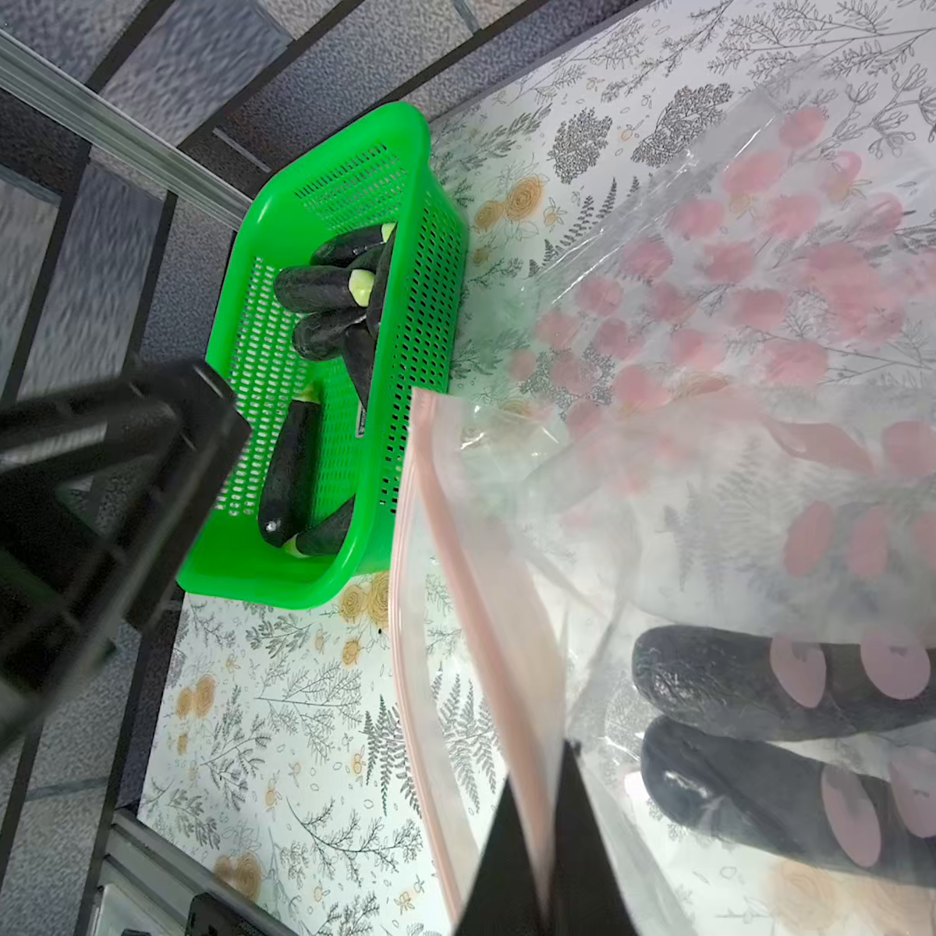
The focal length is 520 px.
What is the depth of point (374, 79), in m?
0.56
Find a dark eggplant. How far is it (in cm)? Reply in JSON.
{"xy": [292, 459], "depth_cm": 50.8}
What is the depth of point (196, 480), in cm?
13.9
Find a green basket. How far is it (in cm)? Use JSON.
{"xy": [360, 180], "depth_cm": 48.7}
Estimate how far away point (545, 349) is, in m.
0.41
